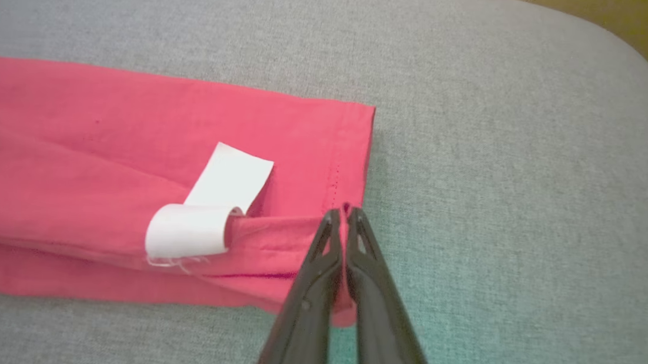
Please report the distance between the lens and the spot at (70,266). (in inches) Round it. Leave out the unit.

5

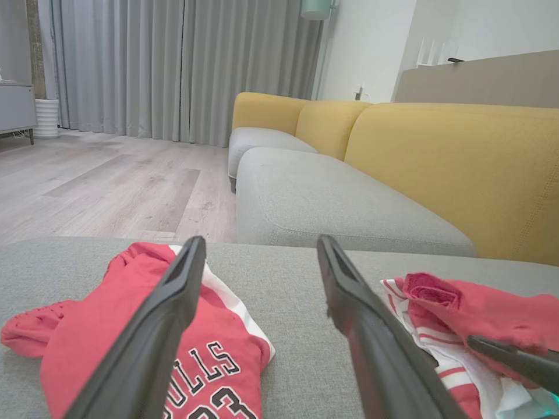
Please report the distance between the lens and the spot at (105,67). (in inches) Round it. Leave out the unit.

120

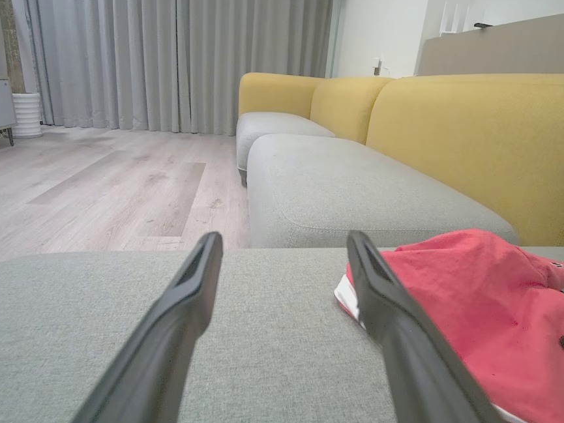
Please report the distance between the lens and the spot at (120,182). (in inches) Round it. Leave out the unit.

69

